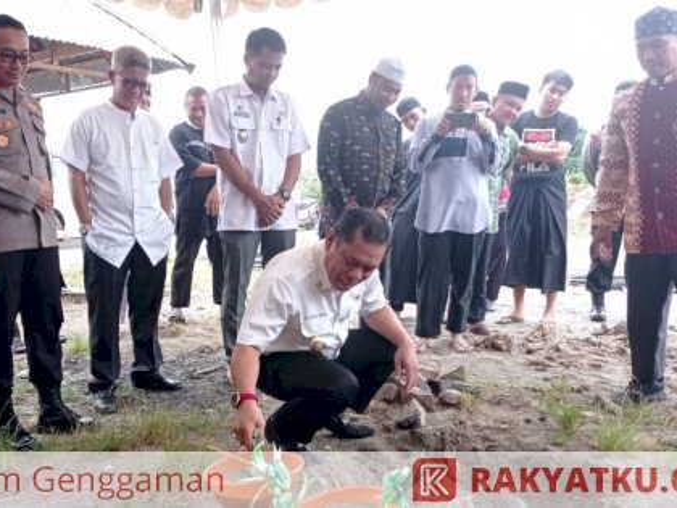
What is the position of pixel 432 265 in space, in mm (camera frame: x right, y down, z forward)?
(615, 74, 4462)

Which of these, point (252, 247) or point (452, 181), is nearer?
point (252, 247)

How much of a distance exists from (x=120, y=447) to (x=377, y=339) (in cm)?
117

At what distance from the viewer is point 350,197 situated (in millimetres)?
3987

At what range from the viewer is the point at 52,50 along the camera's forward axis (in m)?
6.90

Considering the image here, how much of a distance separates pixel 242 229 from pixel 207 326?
2.33 meters

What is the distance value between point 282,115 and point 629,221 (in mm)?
1927

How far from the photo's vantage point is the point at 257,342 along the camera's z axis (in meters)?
2.25

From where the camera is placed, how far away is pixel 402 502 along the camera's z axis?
5.72ft

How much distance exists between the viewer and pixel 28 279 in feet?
9.06

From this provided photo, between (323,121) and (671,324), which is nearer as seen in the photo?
(323,121)

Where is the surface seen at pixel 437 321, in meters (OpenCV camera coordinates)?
(0.65, 0.45, 4.46)

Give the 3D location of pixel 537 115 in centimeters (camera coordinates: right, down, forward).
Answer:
(157, -110, 545)

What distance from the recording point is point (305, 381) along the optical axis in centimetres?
246

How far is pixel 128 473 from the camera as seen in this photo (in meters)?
2.48

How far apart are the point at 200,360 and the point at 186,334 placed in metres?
0.85

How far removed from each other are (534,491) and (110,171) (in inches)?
94.8

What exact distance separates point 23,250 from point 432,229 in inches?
102

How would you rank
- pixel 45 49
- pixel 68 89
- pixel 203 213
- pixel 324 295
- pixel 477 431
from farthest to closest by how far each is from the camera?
pixel 68 89
pixel 45 49
pixel 203 213
pixel 477 431
pixel 324 295

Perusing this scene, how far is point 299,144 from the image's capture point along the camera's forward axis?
3865mm

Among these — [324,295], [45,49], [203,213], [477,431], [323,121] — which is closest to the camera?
[324,295]

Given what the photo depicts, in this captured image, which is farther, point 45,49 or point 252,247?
point 45,49

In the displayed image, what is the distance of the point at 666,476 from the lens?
2.65m
